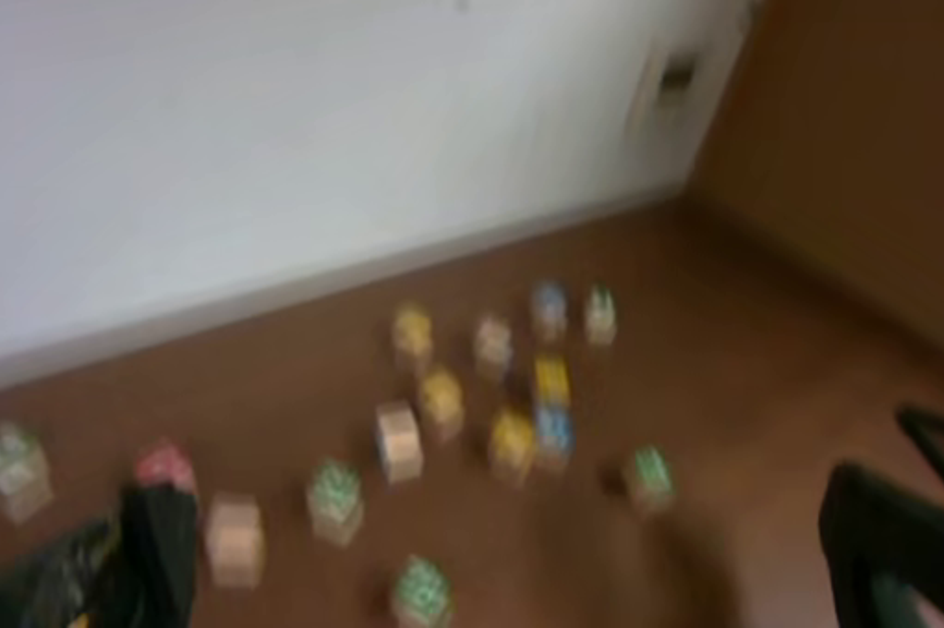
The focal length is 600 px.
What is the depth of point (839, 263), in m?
0.954
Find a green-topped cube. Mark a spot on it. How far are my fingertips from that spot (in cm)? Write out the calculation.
Where the fingertips would meet: pixel (482, 508), depth ≈ 9.5 cm
Green-topped cube: pixel (423, 590), depth ≈ 45.0 cm
Forward = object depth − fingertip depth = 45.0 − 9.5 = 35.5 cm
Right of the fingertips ≈ -4.8 cm
Down from the fingertips ≈ 18.7 cm
Distance = √(forward² + right² + down²) = √(35.5² + (-4.8)² + 18.7²) = 40.4 cm
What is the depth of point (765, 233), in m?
1.026
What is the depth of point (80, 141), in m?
0.472
